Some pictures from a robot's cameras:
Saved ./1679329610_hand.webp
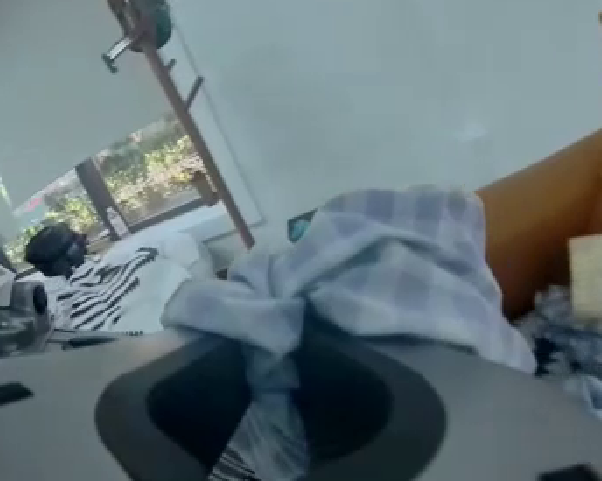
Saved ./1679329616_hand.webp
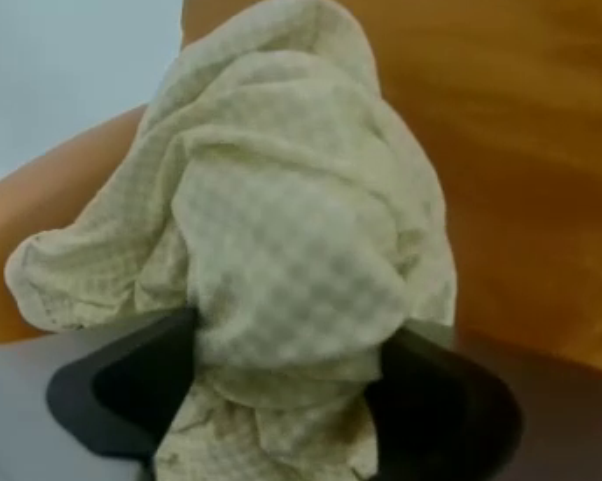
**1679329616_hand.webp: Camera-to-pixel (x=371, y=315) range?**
Pixel (x=371, y=315) lies at roughly 6.8 cm from the camera.

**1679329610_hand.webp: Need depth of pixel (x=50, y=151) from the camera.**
The range from the camera to pixel (x=50, y=151) is 106.3 cm.

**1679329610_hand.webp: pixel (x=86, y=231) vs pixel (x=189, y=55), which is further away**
Comparing how far pixel (x=86, y=231) and pixel (x=189, y=55) are from the camera, the farther is pixel (x=86, y=231).

